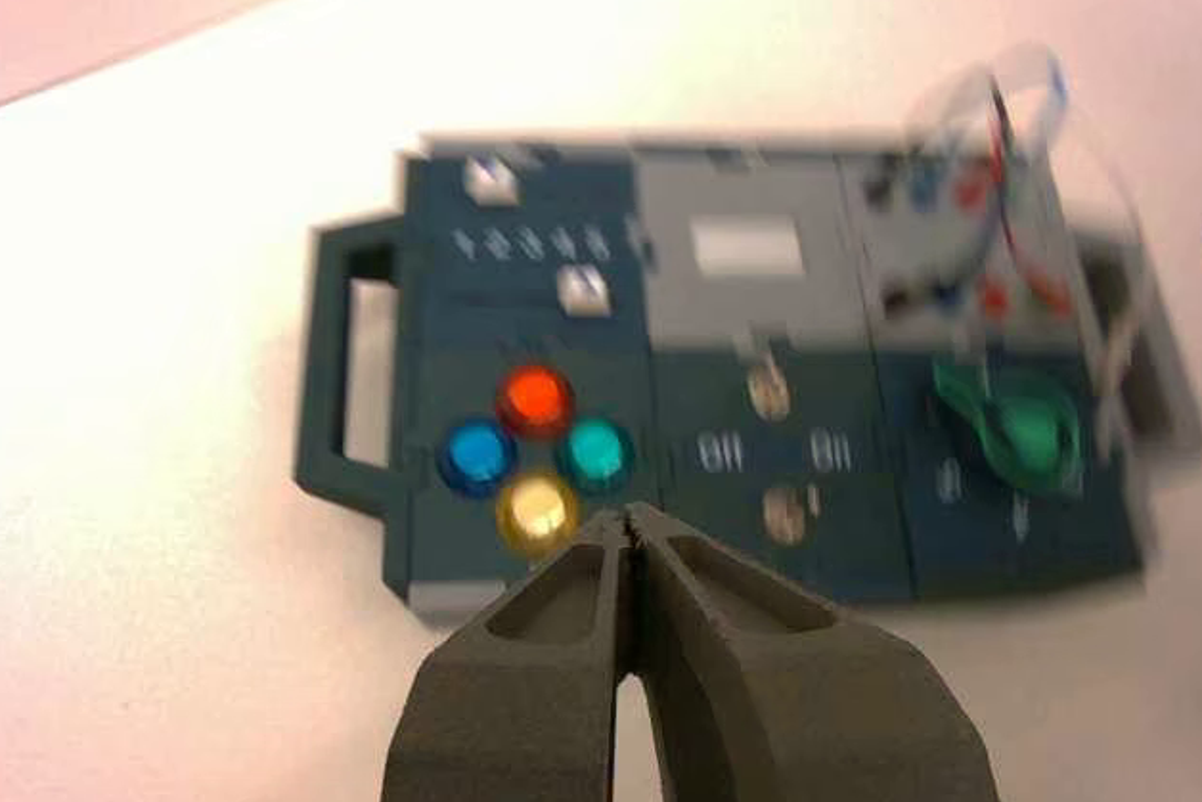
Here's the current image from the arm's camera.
Width of the red button at [534, 395] greater than 5 cm? Return a boolean.
false

